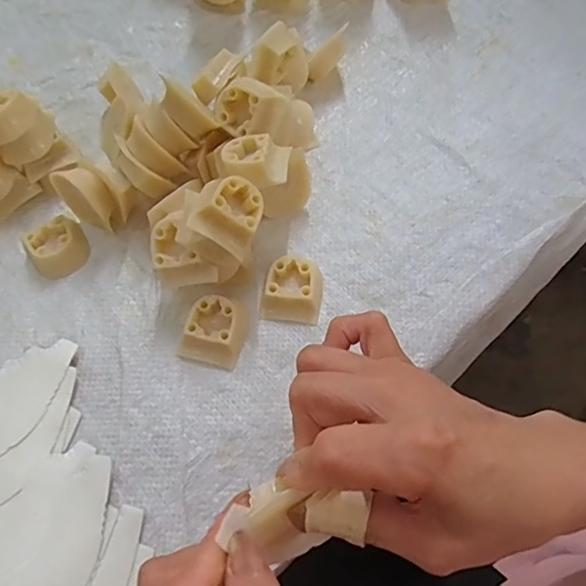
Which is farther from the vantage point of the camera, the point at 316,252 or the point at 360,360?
the point at 316,252

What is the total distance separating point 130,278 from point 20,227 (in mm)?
95

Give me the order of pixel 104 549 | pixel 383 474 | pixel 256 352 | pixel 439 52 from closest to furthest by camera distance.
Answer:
pixel 383 474, pixel 104 549, pixel 256 352, pixel 439 52

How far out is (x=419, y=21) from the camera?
43.7cm

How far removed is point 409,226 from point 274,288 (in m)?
0.107

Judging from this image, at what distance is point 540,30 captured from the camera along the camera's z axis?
0.427m

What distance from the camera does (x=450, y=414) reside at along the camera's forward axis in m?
0.192

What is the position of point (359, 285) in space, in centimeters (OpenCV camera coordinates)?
(4.4, -0.5, 34.4)

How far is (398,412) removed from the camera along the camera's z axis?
0.191m

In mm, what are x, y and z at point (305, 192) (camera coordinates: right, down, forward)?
(9, -70, 359)

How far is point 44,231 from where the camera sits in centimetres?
35.4

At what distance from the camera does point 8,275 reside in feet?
1.167

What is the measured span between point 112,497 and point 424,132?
0.326 m

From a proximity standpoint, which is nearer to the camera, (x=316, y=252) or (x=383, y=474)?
(x=383, y=474)

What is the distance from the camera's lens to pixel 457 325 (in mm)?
332

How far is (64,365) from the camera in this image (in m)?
0.324

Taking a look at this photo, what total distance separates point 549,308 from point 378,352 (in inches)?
38.77

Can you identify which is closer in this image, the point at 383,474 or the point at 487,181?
the point at 383,474

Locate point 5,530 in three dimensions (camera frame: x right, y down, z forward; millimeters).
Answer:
(-159, 132, 287)

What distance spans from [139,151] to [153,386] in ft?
0.493

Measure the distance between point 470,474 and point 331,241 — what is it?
0.208 metres

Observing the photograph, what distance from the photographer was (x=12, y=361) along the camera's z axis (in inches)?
12.96

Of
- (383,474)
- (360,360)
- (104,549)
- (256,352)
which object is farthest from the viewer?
(256,352)
